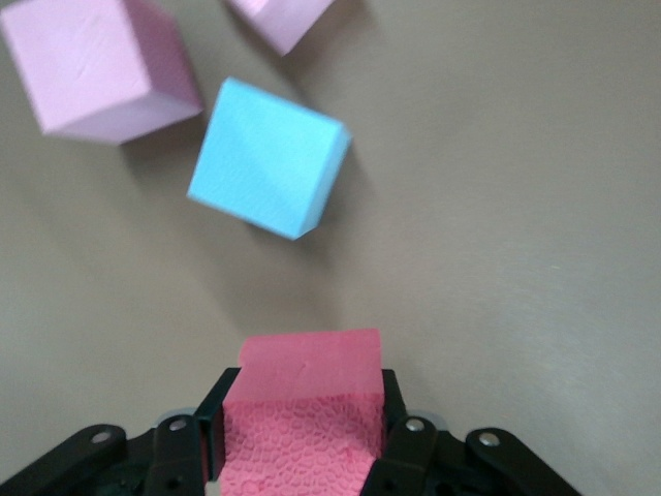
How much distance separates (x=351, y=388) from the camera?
5.20 inches

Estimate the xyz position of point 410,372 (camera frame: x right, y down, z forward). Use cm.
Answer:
(5.1, 8.0, 26.5)

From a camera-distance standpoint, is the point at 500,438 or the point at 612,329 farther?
the point at 612,329

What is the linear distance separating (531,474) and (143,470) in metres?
0.10

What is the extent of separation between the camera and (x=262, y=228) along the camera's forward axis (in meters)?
0.26

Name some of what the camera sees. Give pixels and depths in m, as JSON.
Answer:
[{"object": "red block", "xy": [311, 362], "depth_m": 0.152}]

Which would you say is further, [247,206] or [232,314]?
[232,314]

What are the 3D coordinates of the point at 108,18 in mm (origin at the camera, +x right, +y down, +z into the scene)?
(-108, -113, 191)

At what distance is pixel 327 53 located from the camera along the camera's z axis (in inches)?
9.34

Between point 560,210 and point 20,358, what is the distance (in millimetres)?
393

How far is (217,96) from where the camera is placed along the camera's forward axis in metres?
0.25

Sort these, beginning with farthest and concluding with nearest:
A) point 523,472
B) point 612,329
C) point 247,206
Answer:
point 612,329 > point 247,206 > point 523,472

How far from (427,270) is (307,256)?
0.252 ft

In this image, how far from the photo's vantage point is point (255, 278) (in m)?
0.27

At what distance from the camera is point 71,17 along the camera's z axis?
0.631 ft

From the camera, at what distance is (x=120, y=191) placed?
0.27 meters

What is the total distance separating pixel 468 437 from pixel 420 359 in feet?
0.50

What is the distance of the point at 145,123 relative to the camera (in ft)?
0.77
